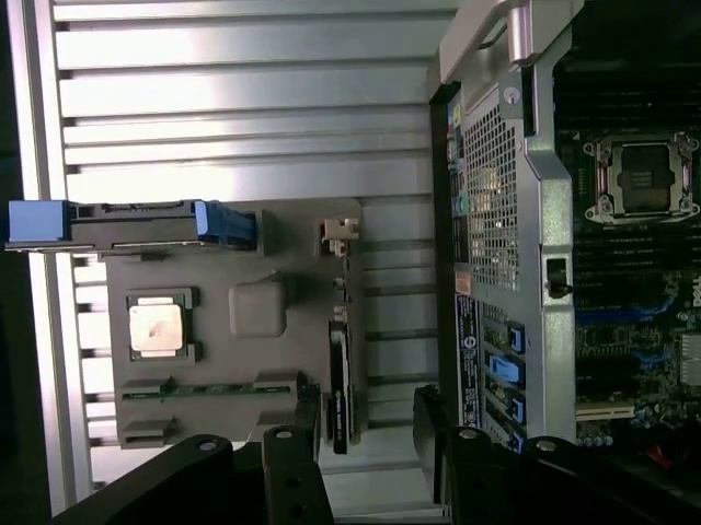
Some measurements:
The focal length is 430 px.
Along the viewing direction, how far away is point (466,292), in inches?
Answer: 13.4
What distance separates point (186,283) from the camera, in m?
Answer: 0.369
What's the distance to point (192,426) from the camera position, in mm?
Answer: 374
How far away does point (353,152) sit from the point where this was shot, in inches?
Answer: 14.8
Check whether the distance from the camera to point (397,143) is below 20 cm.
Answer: nope
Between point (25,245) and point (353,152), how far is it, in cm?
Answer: 24.8
